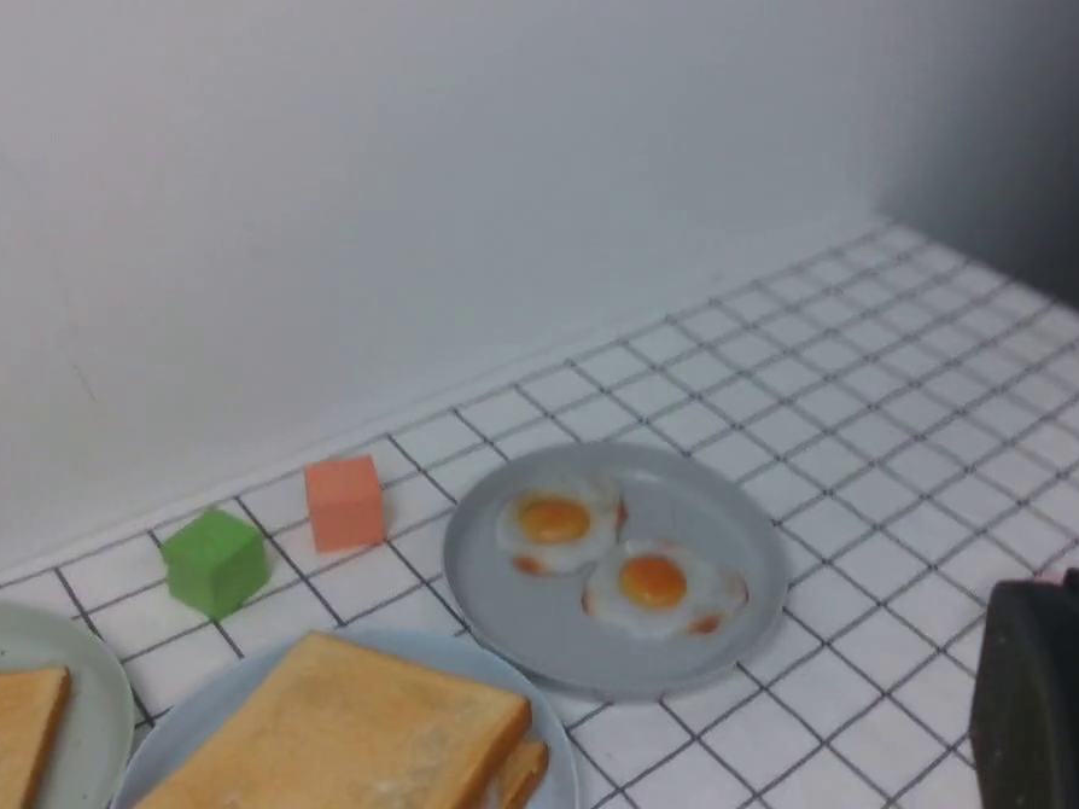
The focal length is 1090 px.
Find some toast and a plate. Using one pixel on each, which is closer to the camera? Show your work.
Toast: at (363, 732), depth ≈ 45.1 cm
Plate: at (690, 508), depth ≈ 64.9 cm
Comparison: 45.1 < 64.9
Answer: toast
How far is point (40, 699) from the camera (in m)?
0.476
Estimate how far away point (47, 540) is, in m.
0.576
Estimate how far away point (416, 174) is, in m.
0.622
